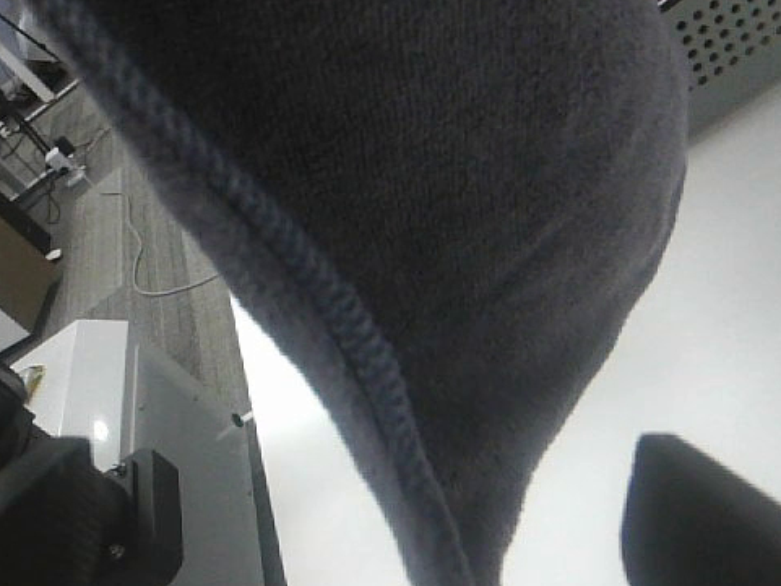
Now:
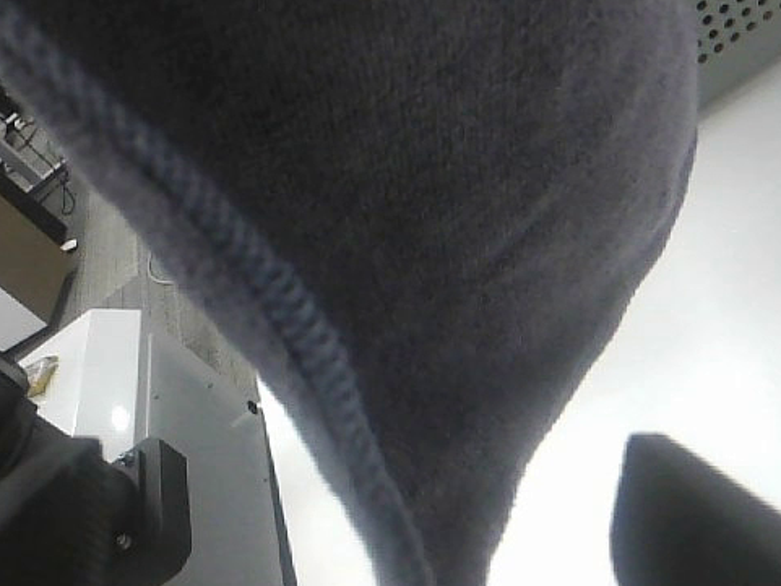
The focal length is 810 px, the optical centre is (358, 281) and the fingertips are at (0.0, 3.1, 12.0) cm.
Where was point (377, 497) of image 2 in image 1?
[421, 491]
